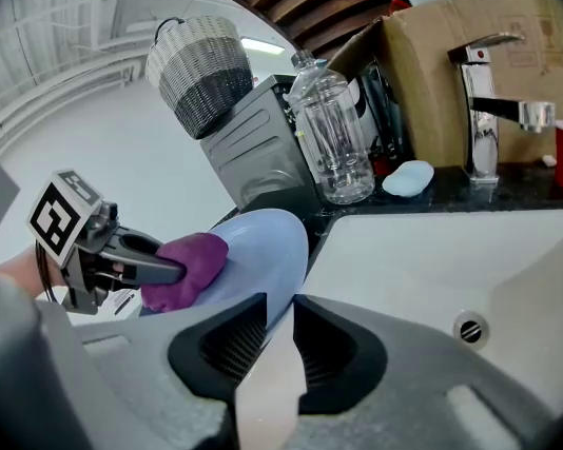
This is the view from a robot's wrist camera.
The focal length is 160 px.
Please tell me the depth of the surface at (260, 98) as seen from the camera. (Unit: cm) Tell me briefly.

The depth of the surface at (260, 98) is 39.5 centimetres.

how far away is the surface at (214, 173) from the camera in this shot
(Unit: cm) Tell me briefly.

In this image, the depth of the surface at (214, 173) is roughly 202.8 centimetres.

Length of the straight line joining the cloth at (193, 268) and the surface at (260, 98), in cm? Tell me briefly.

distance from the cloth at (193, 268) to the surface at (260, 98) is roughly 48.1 centimetres

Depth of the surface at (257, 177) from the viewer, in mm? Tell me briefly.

From the lens, the surface at (257, 177) is about 628 millimetres away.

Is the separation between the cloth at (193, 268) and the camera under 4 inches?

Nope.

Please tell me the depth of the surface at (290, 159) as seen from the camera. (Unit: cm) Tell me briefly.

From the lens, the surface at (290, 159) is about 49.1 centimetres away.

